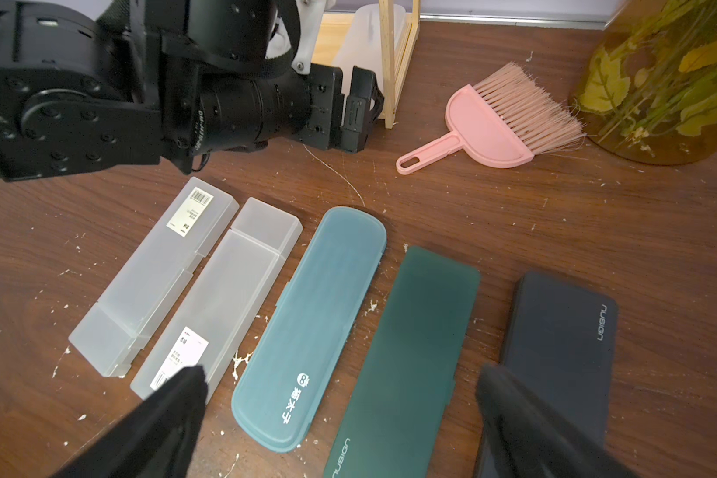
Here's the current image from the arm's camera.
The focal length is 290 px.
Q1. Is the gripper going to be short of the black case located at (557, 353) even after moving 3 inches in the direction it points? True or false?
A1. true

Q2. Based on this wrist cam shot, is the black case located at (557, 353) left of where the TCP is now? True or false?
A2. false

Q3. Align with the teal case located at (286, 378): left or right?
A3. left

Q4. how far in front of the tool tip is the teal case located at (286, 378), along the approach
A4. roughly 117 millimetres

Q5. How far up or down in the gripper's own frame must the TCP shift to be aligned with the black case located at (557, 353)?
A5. down: 106 millimetres

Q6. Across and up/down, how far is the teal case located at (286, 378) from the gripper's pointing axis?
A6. left: 42 millimetres / down: 156 millimetres

